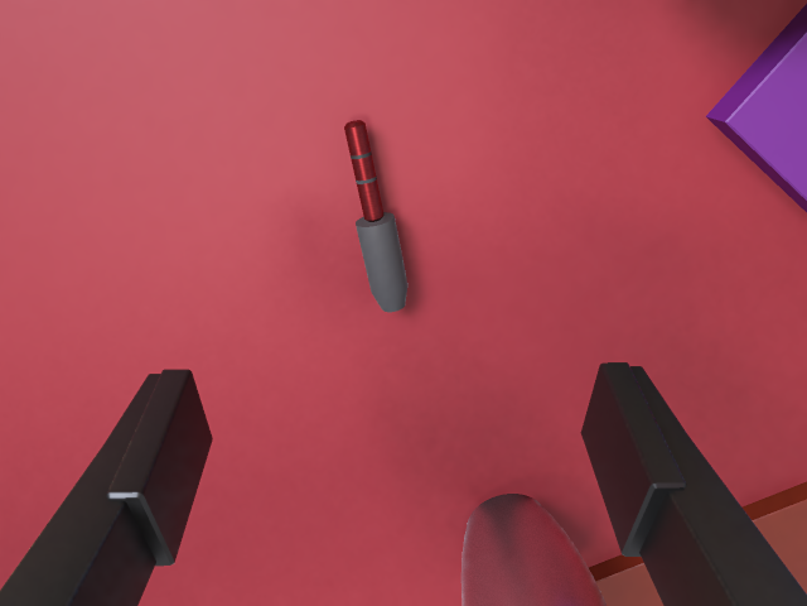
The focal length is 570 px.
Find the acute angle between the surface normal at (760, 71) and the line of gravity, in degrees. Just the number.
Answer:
89
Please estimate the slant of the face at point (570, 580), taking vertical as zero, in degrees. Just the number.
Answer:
2
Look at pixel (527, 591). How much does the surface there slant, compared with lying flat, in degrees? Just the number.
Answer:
89
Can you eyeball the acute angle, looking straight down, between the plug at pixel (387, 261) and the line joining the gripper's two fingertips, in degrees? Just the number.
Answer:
80
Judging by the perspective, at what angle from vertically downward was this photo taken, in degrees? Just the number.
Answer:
27
